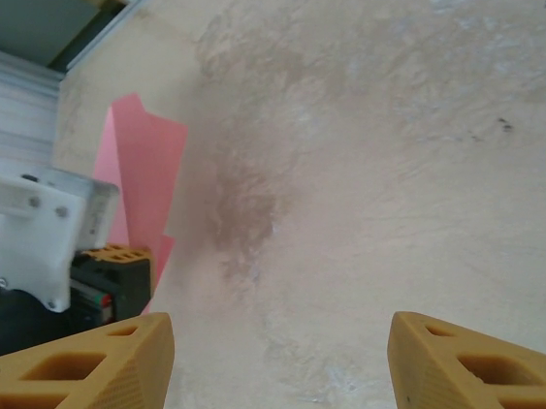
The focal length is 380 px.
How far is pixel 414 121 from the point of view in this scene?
25.1cm

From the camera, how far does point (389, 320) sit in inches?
9.66

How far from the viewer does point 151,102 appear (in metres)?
0.50

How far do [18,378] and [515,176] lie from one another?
0.758ft

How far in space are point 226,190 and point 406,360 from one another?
30.0 cm

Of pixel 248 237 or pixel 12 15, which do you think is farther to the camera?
pixel 12 15

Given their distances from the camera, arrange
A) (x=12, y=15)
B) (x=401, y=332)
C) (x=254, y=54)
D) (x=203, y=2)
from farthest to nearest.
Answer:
(x=12, y=15) → (x=203, y=2) → (x=254, y=54) → (x=401, y=332)

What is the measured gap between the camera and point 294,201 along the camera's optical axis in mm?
312

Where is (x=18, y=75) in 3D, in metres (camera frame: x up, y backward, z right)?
(0.250, -0.729, -0.489)

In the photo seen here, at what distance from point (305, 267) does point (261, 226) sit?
5.9 cm

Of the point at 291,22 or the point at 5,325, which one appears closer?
the point at 5,325

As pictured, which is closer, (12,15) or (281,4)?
(281,4)

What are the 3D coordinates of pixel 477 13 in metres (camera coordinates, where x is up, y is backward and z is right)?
(0.120, -0.231, 0.128)

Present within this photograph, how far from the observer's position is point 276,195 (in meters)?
0.33

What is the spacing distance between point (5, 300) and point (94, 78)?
1.722 ft

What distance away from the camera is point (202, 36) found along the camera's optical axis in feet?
1.43

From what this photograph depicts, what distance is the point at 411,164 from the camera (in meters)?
0.25

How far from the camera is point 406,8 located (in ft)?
0.87

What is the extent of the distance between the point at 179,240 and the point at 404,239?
0.25 meters

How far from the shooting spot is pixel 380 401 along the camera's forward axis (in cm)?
24.3

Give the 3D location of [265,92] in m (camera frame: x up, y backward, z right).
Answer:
(0.104, -0.352, -0.007)

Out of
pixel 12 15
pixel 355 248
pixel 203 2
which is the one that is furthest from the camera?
pixel 12 15

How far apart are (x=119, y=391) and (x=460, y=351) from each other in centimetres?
6.2
